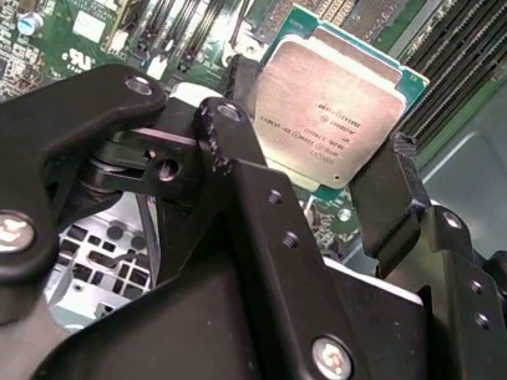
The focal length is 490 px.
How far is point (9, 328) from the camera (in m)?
0.061
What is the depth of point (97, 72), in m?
0.102
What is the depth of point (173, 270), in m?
0.097
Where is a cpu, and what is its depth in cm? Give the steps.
Pixel: (333, 106)
Opposite edges: (258, 69), (382, 142)
Size in the image = √((382 - 258)² + (142 - 69)²) = 144 px
Actual size ≈ 4.3 cm
Depth = focal length · actual size / size in the image = 490 · 4.3 / 144 = 14.6 cm
